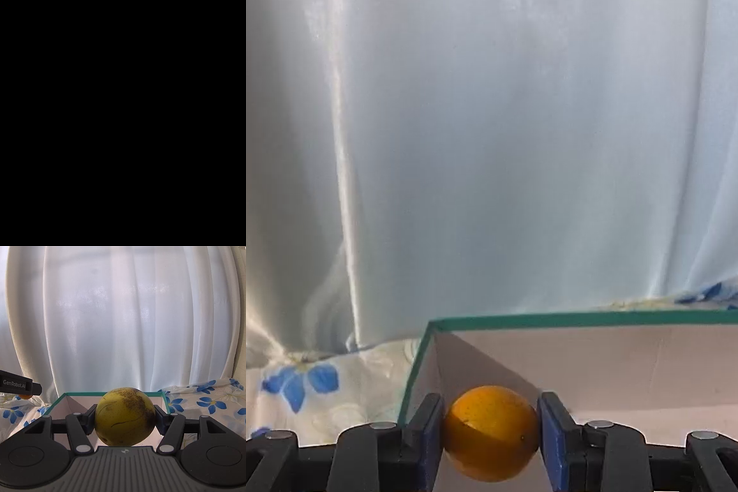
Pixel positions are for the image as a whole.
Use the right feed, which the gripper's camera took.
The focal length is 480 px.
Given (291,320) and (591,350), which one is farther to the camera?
(291,320)

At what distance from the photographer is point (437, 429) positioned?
0.12m

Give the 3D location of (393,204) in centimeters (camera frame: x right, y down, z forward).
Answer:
(-7.7, -3.3, 37.1)

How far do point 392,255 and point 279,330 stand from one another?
0.15 meters

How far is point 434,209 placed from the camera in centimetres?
38.9

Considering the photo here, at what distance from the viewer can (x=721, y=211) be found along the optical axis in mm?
443

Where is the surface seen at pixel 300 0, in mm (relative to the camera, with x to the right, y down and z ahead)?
(-135, -179, 290)

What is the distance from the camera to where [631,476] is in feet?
0.25

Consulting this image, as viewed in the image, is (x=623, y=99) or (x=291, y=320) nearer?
(x=623, y=99)

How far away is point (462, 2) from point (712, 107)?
0.765 ft

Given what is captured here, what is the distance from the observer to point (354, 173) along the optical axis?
0.34 m

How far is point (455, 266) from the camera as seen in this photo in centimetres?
42.8

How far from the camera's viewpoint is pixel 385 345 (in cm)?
45.0

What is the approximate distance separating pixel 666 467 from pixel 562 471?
23mm

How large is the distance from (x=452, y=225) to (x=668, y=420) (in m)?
0.25

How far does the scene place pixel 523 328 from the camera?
34.2 centimetres
